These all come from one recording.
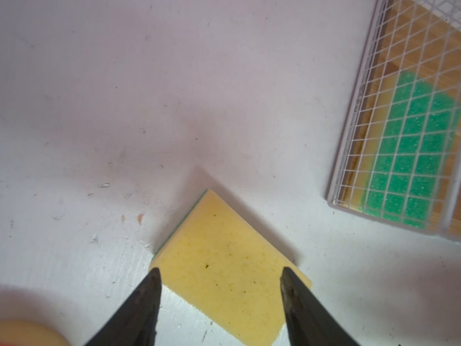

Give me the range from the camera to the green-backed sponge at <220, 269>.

roughly 14.4 cm

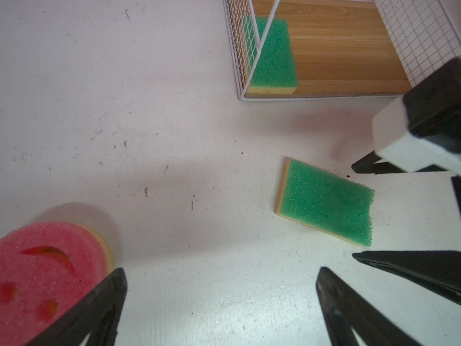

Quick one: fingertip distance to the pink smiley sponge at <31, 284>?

roughly 17.2 cm

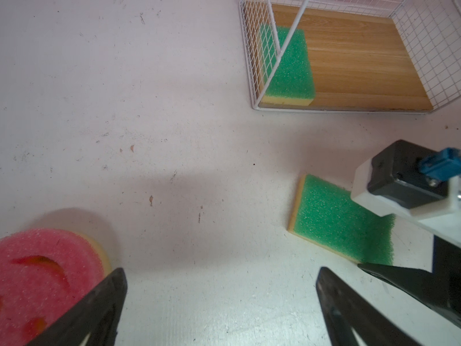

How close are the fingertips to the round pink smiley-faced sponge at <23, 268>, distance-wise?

roughly 16.1 cm

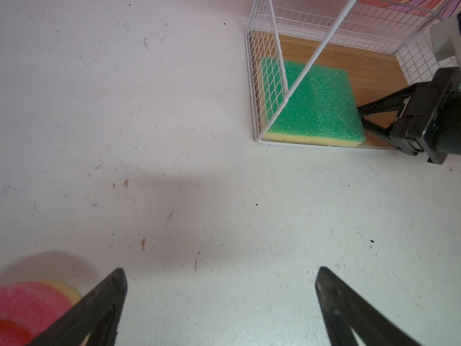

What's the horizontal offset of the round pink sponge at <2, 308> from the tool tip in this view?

14.8 cm to the left

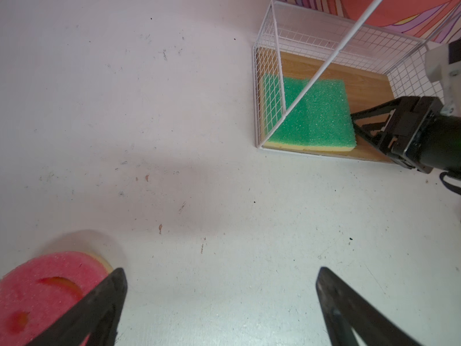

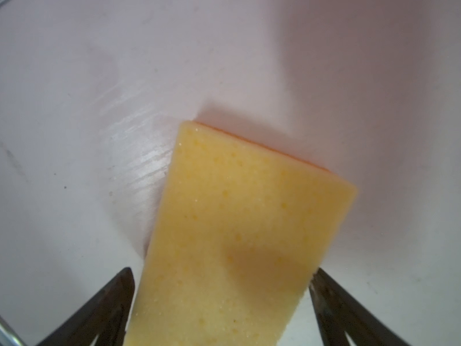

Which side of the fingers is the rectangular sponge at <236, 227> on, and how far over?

0.6 cm to the right

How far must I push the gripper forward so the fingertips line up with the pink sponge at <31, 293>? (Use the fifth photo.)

roughly 4.1 cm

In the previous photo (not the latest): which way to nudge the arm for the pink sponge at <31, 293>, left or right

left

